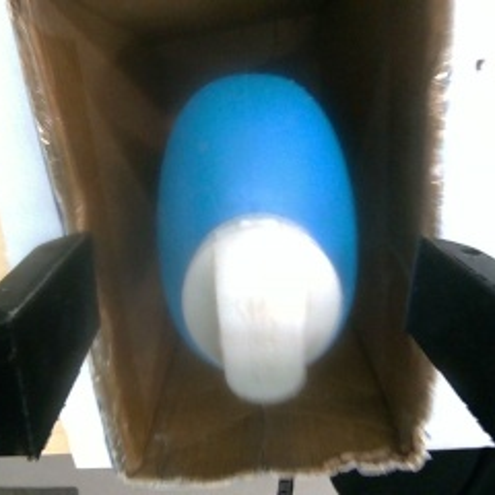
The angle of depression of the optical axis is 73 deg.
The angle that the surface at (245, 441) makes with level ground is 84 deg.
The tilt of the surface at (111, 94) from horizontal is 89 deg.
